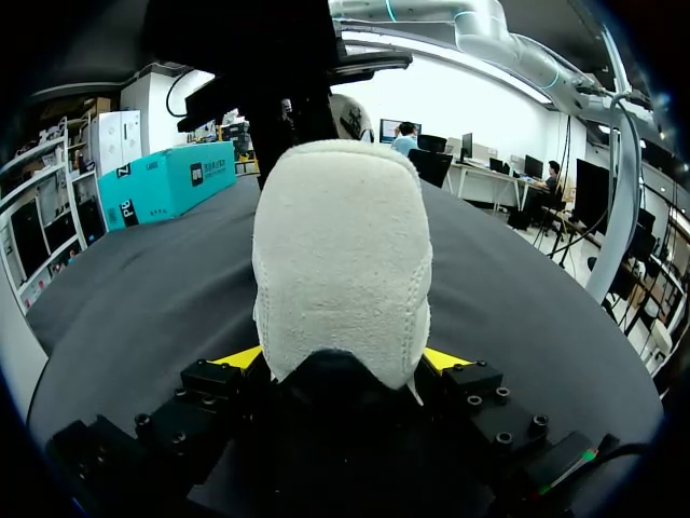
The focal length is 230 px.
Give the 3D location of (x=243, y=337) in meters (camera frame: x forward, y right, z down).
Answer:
(0.143, -0.070, 0.051)

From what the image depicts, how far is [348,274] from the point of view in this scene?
0.060 metres

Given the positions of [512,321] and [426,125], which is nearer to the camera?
[512,321]

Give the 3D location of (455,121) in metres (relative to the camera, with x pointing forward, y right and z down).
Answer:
(2.714, 1.750, -2.226)

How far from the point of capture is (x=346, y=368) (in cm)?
6.2

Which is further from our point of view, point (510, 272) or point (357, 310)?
point (510, 272)

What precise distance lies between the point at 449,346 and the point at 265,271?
0.435 ft

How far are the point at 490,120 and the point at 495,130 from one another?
0.657 ft

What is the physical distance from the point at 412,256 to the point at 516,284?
0.727 ft

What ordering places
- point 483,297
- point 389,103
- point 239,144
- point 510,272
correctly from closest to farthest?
point 483,297 → point 510,272 → point 239,144 → point 389,103

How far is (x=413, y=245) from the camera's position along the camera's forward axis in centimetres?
6.2

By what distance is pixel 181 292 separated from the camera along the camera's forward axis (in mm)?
180

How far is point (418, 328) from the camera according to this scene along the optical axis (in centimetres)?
6.8

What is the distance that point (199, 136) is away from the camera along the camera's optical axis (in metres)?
2.565

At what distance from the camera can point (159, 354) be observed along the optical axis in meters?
0.116

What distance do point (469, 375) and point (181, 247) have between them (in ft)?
1.137

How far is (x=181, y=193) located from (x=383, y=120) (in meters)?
3.065

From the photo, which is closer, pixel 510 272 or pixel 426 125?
pixel 510 272

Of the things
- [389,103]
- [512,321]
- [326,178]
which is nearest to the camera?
[326,178]

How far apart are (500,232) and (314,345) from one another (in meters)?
0.405

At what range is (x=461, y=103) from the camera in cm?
254.3

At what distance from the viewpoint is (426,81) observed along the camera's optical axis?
2.395 meters

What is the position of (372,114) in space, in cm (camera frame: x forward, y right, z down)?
(268.4, 41.4, -209.8)
